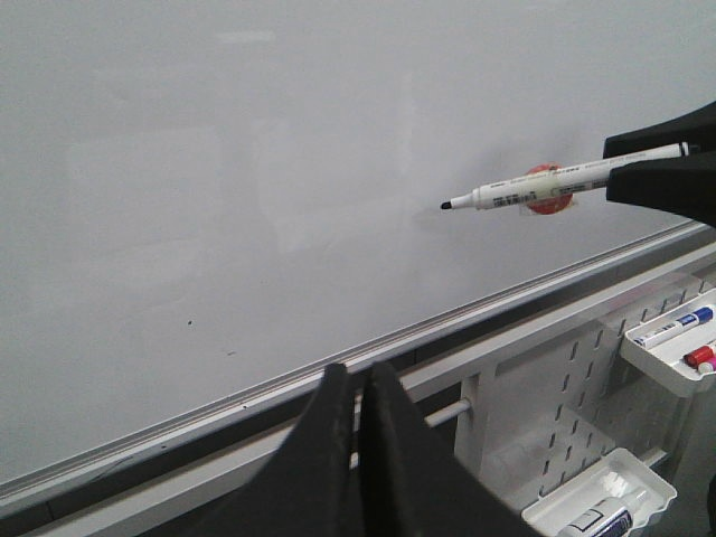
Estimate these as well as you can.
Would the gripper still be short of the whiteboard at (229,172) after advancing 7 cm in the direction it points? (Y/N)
Y
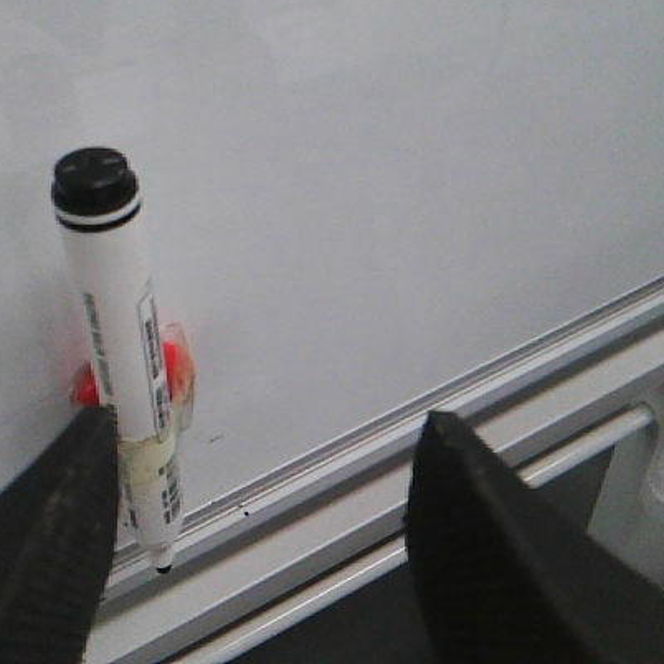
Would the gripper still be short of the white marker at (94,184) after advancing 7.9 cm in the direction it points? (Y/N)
N
